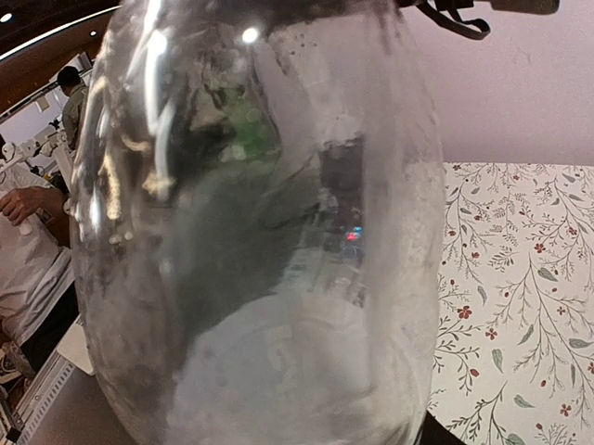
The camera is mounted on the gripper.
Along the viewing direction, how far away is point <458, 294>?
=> Looks like 0.369m.
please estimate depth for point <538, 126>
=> 0.494m, roughly.
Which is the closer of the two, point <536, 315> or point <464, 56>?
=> The closer one is point <536, 315>.
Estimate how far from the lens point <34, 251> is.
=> Close to 0.715m.
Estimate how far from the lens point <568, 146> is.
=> The camera is 0.484m from point <568, 146>.
